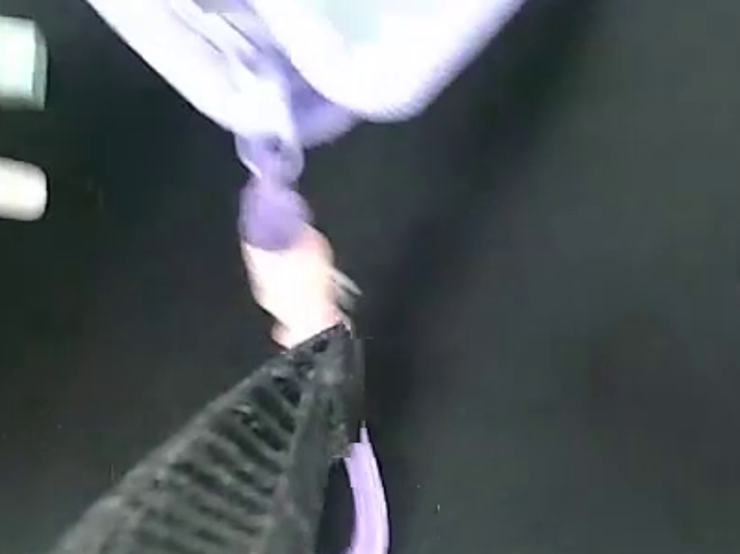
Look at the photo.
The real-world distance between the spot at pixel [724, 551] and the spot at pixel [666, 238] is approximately 10.3 cm.
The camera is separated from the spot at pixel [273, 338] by 25.2 cm.
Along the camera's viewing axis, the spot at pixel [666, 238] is 27.2 cm out.
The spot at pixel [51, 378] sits 24.3 cm from the camera.
